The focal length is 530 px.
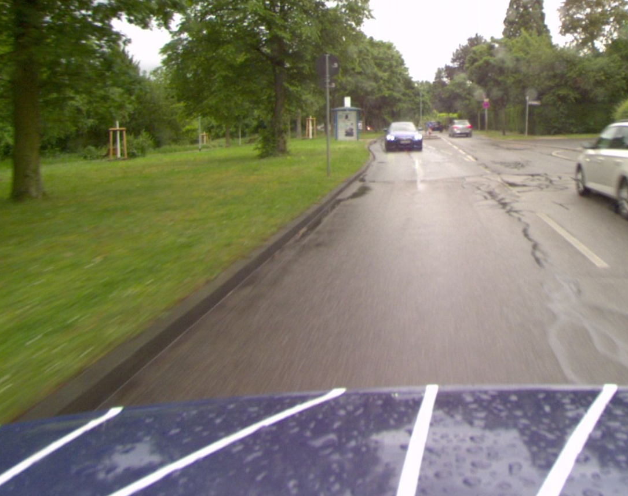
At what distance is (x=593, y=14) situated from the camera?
108ft

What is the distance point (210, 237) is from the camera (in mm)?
7449

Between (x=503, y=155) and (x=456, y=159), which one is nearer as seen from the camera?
(x=456, y=159)

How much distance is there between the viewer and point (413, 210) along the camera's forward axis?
9395 millimetres

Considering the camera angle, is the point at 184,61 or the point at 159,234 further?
the point at 184,61

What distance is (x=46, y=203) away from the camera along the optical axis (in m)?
12.5

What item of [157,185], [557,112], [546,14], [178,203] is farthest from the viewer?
[546,14]

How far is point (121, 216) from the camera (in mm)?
9471

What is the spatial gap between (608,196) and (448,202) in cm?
316

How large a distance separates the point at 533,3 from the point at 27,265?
54851 mm

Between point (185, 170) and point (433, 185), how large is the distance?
10.4 meters

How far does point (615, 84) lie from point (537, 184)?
27.4m

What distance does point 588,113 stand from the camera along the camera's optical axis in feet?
111

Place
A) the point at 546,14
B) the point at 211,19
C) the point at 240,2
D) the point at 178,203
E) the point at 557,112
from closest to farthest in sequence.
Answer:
the point at 178,203, the point at 240,2, the point at 211,19, the point at 557,112, the point at 546,14

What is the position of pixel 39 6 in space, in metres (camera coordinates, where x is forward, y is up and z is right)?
(11.67, 5.07, -5.60)

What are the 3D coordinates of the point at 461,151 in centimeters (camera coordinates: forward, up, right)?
(2449, 448, 714)

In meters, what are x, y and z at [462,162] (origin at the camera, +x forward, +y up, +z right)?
(18.37, 2.95, 5.36)

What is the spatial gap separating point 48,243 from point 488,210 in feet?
21.3

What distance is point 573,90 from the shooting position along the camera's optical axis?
34.0 m

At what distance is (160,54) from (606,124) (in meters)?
29.1

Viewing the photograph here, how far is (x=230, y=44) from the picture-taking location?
70.3 ft

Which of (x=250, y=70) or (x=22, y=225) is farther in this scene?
(x=250, y=70)

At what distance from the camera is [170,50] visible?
20464mm
